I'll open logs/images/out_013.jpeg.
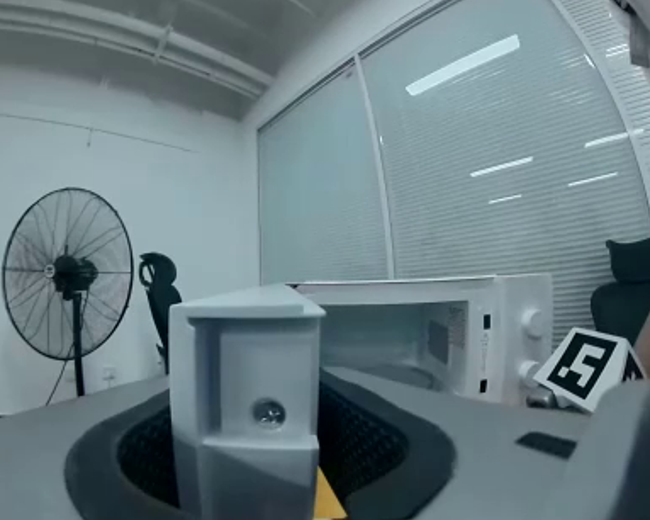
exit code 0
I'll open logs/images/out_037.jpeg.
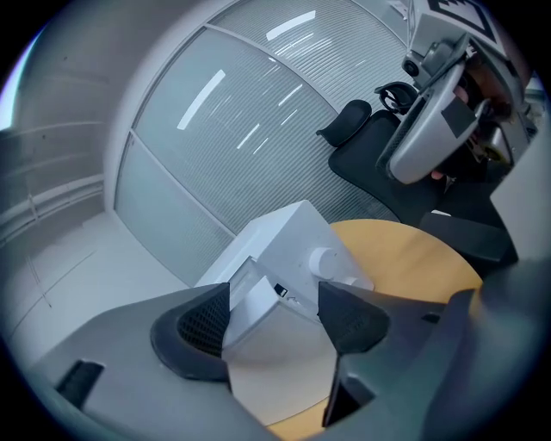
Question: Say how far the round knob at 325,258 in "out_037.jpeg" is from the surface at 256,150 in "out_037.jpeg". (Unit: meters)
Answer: Roughly 0.79m

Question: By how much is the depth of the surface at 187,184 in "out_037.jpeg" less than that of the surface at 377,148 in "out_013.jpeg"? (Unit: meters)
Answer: 0.47m

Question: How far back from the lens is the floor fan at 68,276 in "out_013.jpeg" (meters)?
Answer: Roughly 0.75m

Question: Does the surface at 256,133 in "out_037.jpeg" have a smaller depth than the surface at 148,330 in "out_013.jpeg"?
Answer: Yes

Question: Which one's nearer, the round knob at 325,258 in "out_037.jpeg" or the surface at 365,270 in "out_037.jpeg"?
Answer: The round knob at 325,258 in "out_037.jpeg"

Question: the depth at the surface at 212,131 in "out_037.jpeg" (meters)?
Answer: Roughly 0.71m

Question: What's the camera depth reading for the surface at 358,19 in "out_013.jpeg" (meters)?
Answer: Roughly 1.34m

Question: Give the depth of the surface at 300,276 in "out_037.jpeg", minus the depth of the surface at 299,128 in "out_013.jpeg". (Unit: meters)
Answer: -1.60m

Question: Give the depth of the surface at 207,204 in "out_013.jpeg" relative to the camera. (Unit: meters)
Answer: Roughly 1.88m

